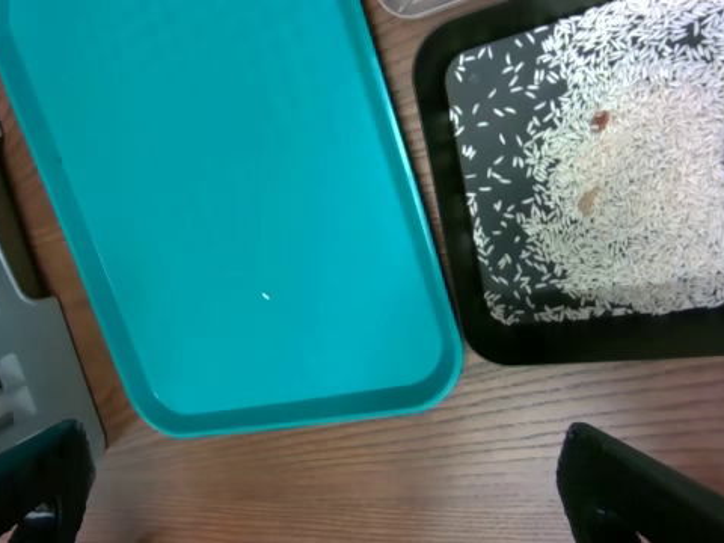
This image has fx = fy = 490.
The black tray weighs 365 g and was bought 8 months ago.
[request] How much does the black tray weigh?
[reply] The black tray weighs 365 g.
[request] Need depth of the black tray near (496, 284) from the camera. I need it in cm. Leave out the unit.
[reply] 31
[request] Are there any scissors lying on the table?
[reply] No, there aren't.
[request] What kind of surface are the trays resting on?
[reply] A brown wood-grain tabletop
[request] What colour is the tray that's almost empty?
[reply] Teal
